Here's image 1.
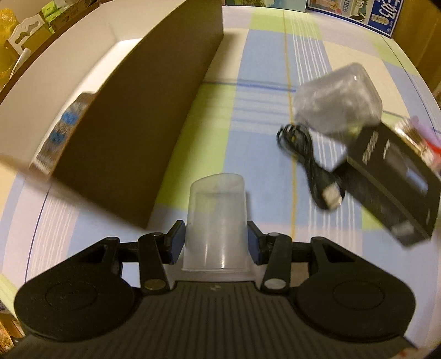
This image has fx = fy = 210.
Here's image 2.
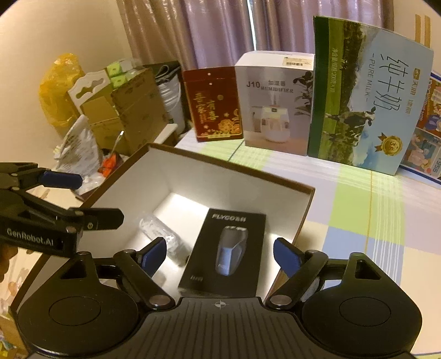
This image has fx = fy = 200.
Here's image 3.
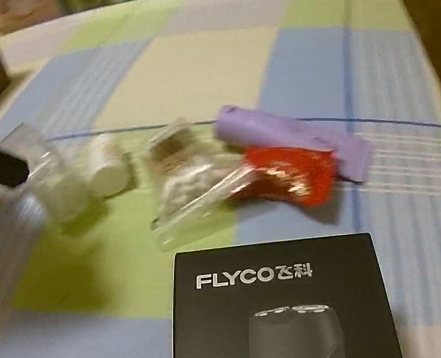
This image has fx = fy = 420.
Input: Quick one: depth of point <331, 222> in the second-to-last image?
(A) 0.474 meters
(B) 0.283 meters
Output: (B) 0.283 meters
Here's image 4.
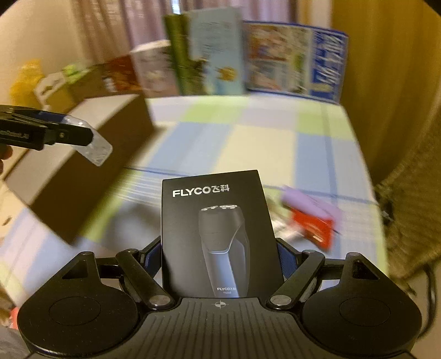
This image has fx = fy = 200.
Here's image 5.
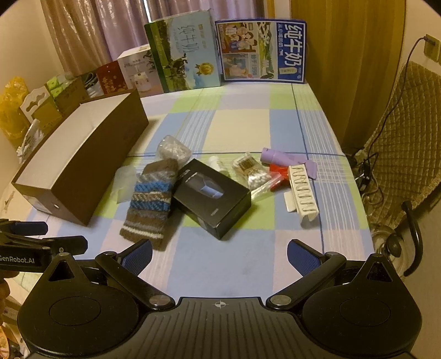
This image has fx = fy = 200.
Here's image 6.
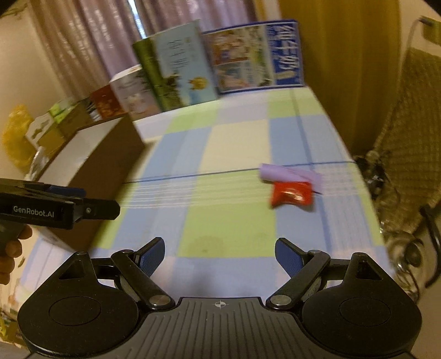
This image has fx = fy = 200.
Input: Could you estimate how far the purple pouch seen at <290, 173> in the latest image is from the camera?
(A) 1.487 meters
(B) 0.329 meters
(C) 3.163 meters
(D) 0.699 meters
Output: (B) 0.329 meters
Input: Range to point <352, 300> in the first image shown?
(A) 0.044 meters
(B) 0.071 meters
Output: (A) 0.044 meters
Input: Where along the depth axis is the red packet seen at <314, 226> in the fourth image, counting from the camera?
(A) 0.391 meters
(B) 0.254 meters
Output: (B) 0.254 meters
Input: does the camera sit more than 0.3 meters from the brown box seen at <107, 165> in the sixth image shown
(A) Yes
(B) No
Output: (A) Yes
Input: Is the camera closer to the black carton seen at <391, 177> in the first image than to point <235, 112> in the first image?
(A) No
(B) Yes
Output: (B) Yes
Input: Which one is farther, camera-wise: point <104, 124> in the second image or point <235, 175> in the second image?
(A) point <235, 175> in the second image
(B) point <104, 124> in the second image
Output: (B) point <104, 124> in the second image
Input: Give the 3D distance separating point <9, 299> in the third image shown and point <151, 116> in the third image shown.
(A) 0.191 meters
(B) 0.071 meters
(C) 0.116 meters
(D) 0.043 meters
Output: (A) 0.191 meters
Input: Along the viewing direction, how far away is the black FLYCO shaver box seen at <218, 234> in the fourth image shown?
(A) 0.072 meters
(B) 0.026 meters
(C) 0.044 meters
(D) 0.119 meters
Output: (D) 0.119 meters
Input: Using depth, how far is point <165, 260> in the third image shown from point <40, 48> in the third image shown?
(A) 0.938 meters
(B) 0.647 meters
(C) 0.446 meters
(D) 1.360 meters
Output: (C) 0.446 meters
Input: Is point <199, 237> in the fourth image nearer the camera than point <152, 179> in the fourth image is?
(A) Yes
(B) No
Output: (A) Yes
